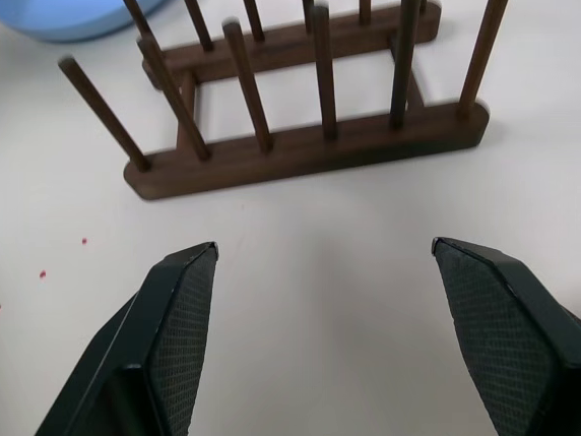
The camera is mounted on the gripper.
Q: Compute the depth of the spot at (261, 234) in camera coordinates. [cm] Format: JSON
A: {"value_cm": 22.7}
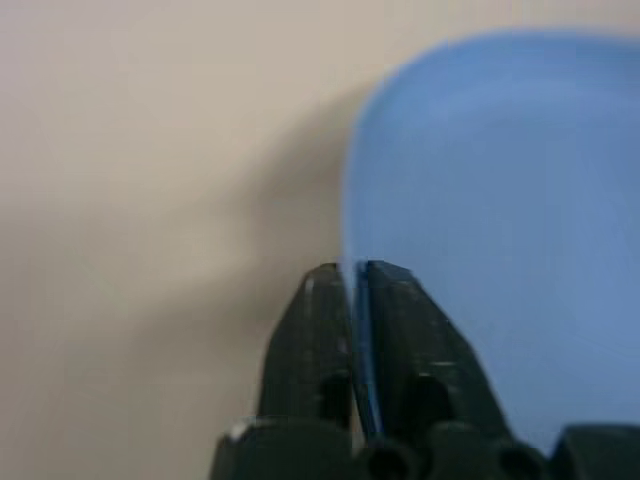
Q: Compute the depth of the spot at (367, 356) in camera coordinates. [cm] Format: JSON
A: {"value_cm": 8.2}
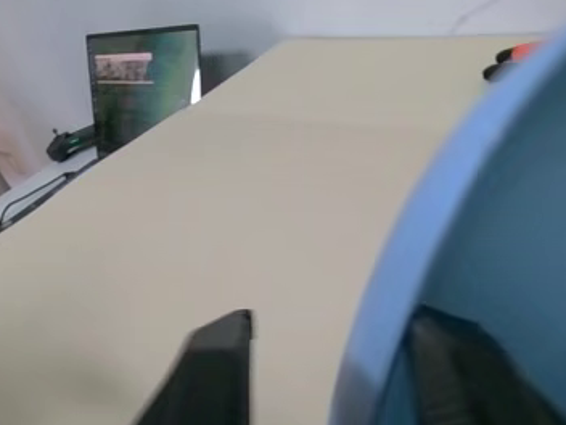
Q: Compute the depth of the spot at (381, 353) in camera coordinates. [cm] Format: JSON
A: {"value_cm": 8.7}
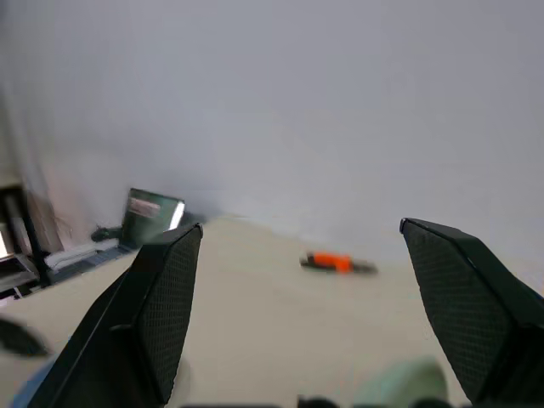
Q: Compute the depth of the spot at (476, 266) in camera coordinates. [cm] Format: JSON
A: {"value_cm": 6.9}
